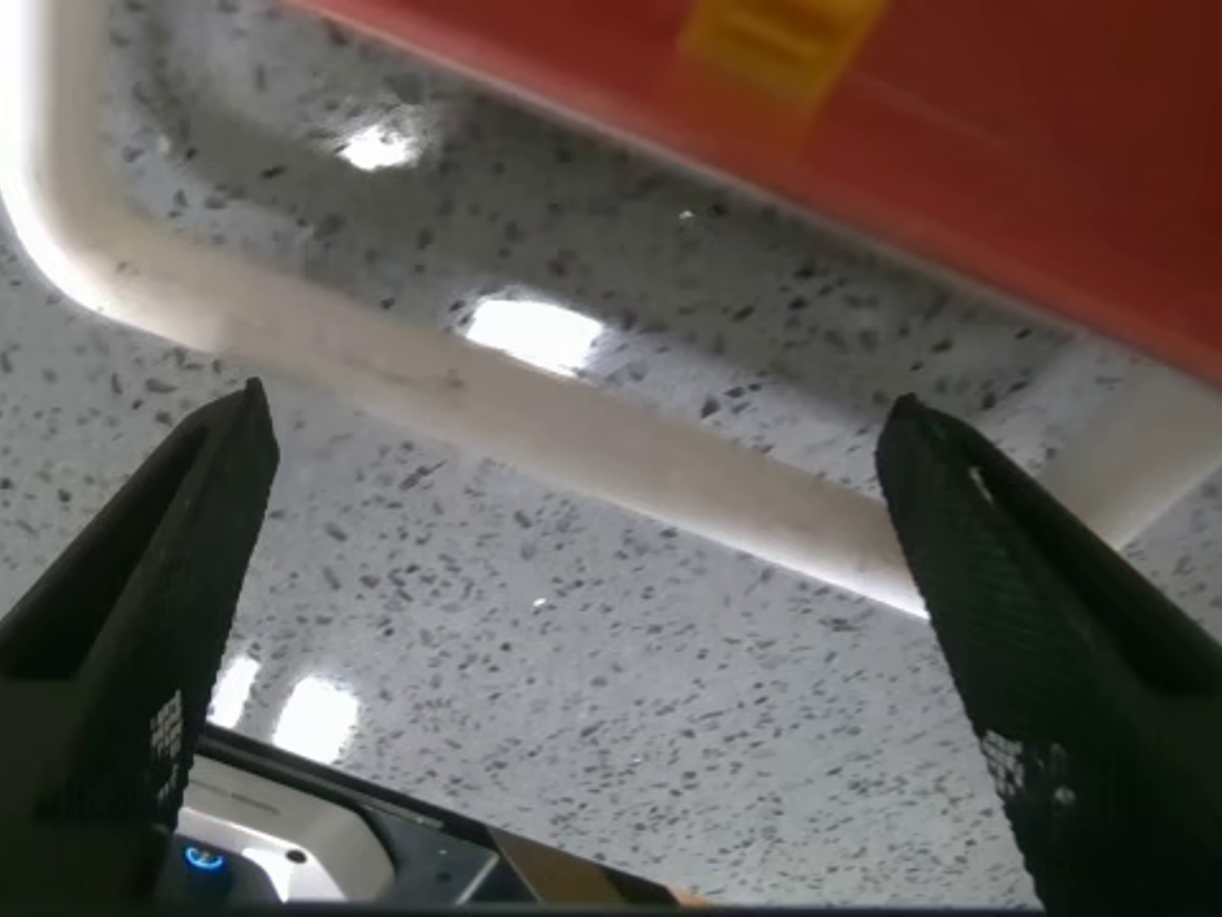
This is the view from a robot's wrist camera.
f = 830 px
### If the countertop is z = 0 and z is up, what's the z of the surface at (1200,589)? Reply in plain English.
It's 0 mm up.

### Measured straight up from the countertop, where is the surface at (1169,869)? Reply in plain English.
Its height is 85 mm.

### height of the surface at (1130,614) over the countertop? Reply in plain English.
It's 63 mm up.

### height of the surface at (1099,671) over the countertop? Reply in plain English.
Its height is 70 mm.

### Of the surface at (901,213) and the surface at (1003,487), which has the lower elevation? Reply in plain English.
The surface at (901,213) is lower.

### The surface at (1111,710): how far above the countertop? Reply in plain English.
It's 74 mm up.

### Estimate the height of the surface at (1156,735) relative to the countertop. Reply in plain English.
It's 77 mm up.

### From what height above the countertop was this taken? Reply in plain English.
The camera is at 126 mm.

